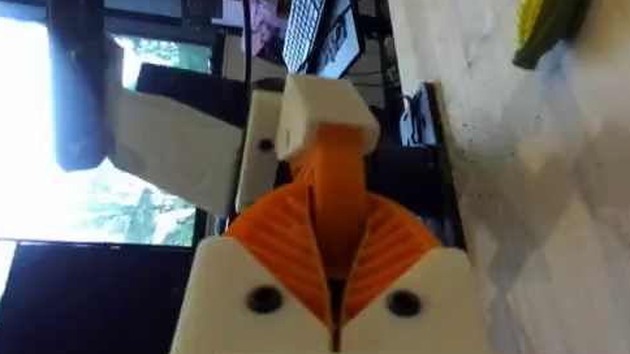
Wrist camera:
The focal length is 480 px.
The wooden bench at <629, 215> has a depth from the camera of 9 in.
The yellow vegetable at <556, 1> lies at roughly 11 in from the camera.
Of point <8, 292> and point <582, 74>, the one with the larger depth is point <8, 292>.
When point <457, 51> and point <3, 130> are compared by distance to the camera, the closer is point <457, 51>.
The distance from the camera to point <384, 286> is 6 in.
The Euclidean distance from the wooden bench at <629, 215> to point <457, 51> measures 10 in.
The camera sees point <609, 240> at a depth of 10 in.
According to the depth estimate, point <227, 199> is 11 in from the camera.
